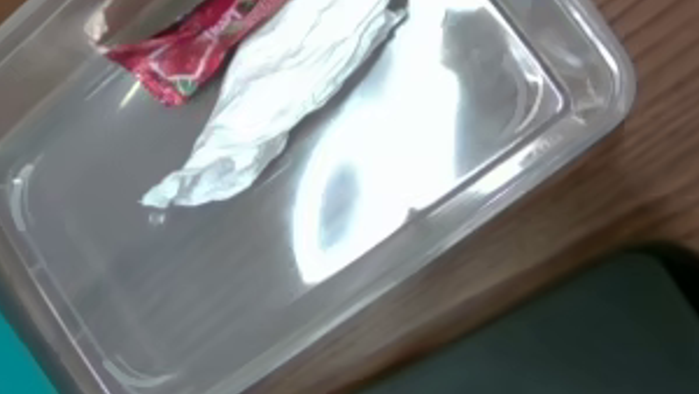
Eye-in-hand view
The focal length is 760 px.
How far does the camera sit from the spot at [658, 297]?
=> About 0.375 m.
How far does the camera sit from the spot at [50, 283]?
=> About 0.425 m.
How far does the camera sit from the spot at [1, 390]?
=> About 0.418 m.
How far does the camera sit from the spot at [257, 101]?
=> About 0.364 m.
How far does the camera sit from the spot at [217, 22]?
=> About 0.362 m.
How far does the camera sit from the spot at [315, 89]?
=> About 0.362 m.
